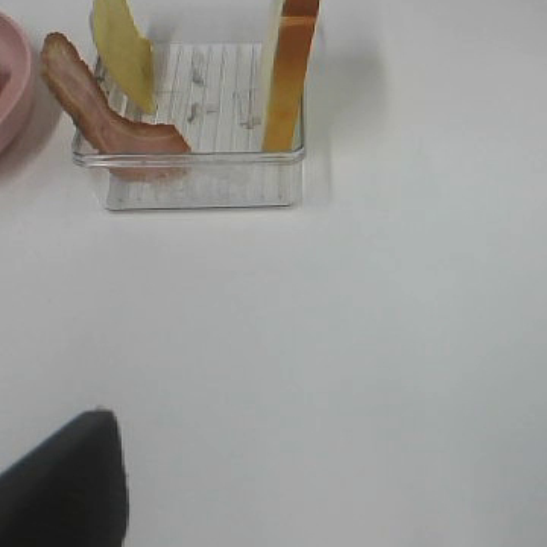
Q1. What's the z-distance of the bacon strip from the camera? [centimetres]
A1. It's about 44.7 cm away.

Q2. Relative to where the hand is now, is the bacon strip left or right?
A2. Looks like left.

